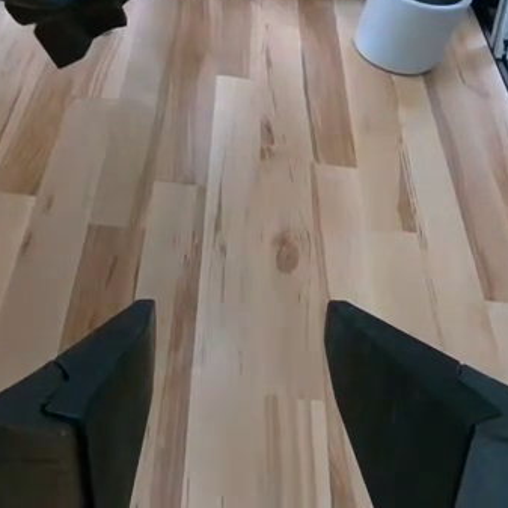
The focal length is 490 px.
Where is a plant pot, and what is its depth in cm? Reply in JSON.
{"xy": [404, 30], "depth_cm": 48.0}
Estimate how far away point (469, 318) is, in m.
0.365
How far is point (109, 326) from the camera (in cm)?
8.9
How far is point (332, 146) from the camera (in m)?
0.447
